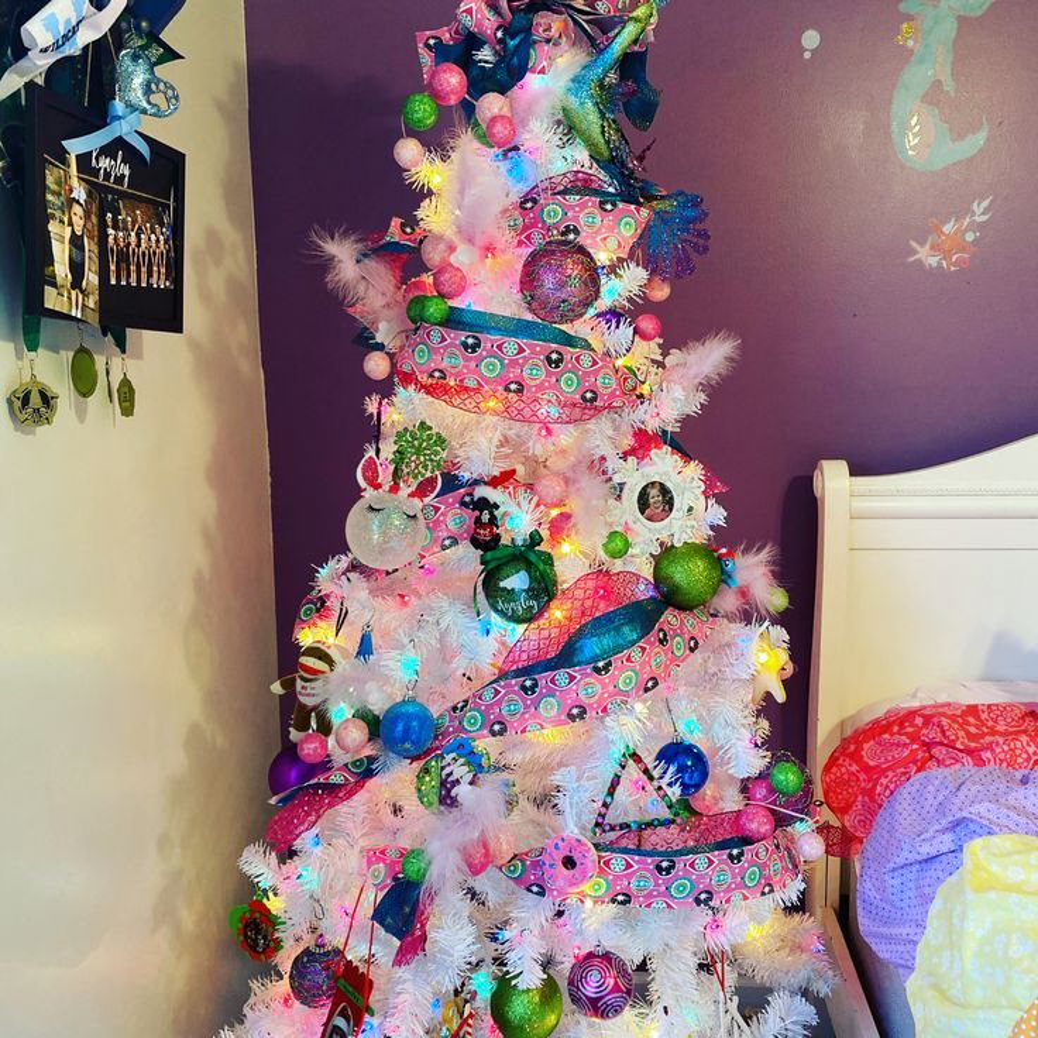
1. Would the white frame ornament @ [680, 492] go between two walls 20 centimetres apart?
Yep.
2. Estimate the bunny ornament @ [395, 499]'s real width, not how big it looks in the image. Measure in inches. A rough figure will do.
Around 4 inches, I'd say.
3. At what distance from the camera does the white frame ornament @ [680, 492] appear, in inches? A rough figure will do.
The white frame ornament @ [680, 492] sits about 83 inches away.
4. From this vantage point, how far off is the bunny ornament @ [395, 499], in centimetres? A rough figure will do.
Somewhere near 211 centimetres.
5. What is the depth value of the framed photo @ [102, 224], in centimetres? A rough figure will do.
I'd estimate 190 centimetres.
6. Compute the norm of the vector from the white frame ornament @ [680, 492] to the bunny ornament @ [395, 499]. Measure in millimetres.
Looks like 394 millimetres.
